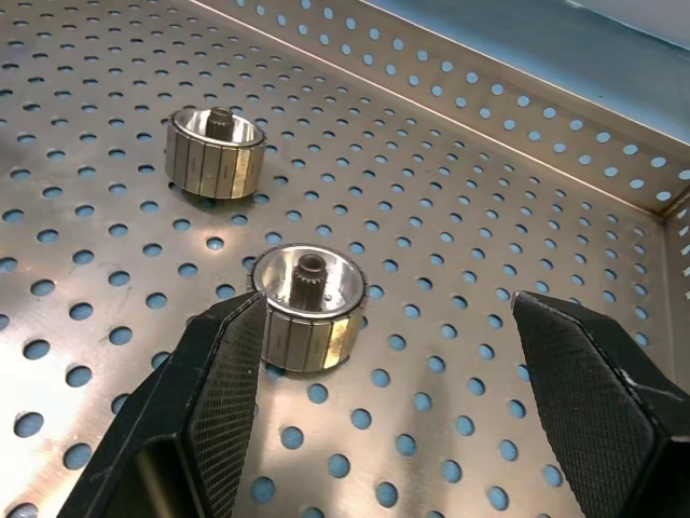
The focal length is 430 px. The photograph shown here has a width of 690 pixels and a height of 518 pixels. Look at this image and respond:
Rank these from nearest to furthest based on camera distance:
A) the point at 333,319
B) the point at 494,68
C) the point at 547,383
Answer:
the point at 547,383
the point at 333,319
the point at 494,68

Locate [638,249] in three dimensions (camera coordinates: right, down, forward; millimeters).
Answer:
(152, -6, 215)

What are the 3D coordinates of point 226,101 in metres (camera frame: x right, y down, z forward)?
(-0.058, -0.081, 0.215)

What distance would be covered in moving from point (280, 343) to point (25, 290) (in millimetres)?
82

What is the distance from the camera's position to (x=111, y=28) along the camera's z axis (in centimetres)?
23.4

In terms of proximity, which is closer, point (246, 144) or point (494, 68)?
point (246, 144)

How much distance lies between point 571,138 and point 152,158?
8.78 inches

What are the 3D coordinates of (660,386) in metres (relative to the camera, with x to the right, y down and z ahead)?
(0.046, 0.018, 0.061)

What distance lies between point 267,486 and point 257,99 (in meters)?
0.185

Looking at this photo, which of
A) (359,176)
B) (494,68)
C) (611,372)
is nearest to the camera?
(611,372)

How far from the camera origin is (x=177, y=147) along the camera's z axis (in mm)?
155

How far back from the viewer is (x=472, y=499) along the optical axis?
0.121 meters

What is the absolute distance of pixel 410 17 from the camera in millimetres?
323

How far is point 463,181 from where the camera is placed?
0.218m

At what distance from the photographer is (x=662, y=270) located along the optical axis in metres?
0.207

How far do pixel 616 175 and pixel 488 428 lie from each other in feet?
0.597

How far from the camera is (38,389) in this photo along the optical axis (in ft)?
0.372

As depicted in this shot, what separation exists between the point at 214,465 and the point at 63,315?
92 mm

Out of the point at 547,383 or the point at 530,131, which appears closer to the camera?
the point at 547,383

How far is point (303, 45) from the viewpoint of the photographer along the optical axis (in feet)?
0.872

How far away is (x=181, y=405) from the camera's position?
0.197 ft

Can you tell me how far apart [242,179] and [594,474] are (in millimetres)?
142

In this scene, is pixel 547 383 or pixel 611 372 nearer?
pixel 611 372
